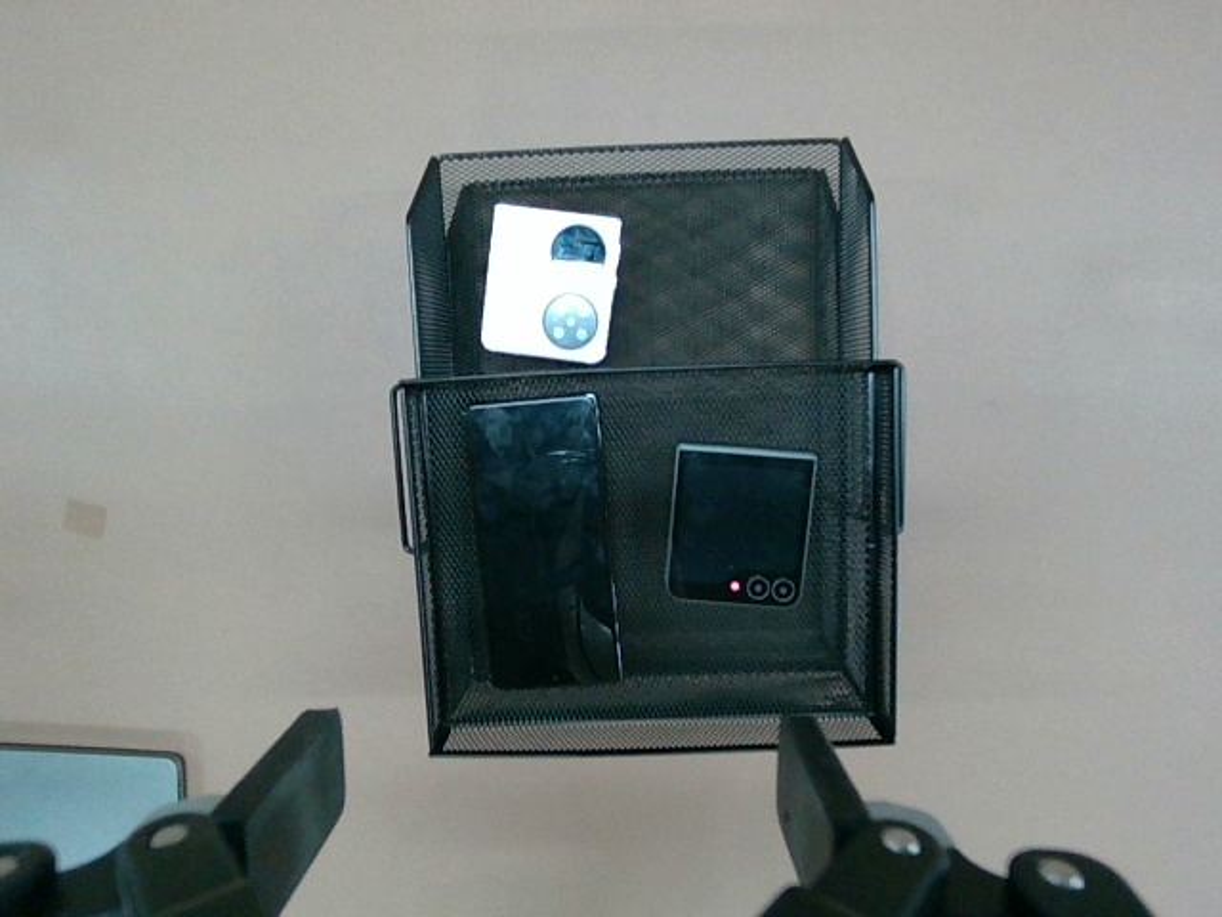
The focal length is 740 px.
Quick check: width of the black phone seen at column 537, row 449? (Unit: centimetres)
The black phone seen at column 537, row 449: about 7.2 centimetres.
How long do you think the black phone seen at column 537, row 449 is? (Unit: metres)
My estimate is 0.162 metres.
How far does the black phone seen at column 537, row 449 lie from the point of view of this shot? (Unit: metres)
Roughly 0.404 metres.
